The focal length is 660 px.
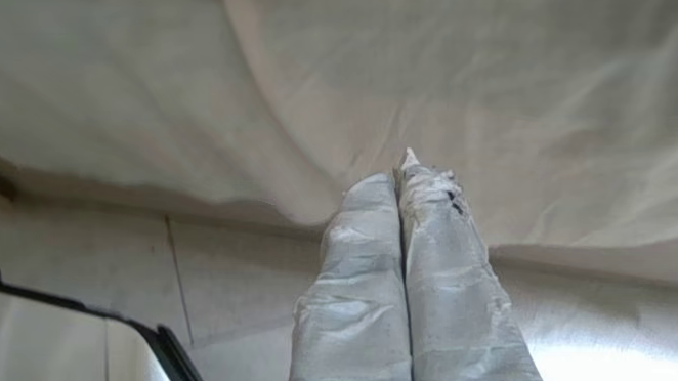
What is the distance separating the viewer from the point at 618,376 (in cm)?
70.5

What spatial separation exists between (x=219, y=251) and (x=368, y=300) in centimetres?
69.7

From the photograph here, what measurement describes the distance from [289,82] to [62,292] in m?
0.547

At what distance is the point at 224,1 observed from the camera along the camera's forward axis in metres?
0.320

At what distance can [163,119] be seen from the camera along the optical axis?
1.362 feet

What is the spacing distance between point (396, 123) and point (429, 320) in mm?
288

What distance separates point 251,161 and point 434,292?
0.354 metres

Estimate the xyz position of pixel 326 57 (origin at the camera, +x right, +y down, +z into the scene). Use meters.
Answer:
(-0.006, -0.066, 0.334)

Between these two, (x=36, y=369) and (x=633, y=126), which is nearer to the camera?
(x=633, y=126)

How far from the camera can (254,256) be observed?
0.766 meters

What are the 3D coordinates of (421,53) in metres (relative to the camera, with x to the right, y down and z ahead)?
(0.040, -0.066, 0.323)

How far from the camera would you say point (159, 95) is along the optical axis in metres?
0.379

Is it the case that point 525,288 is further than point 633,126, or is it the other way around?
point 525,288

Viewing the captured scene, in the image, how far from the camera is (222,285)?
76.0 cm

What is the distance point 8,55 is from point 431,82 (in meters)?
0.238

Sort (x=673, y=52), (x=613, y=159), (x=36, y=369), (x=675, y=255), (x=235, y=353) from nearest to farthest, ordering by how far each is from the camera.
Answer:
(x=673, y=52) < (x=613, y=159) < (x=36, y=369) < (x=675, y=255) < (x=235, y=353)

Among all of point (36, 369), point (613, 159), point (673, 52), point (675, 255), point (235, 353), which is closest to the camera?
point (673, 52)

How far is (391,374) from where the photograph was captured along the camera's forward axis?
0.080 meters

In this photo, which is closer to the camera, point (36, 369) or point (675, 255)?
point (36, 369)

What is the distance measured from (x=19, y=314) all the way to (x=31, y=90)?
19.1cm

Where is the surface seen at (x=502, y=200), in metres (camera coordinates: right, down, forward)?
(0.109, 0.007, 0.437)

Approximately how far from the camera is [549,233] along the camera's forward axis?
0.471 metres

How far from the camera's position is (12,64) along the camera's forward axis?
38.2 centimetres
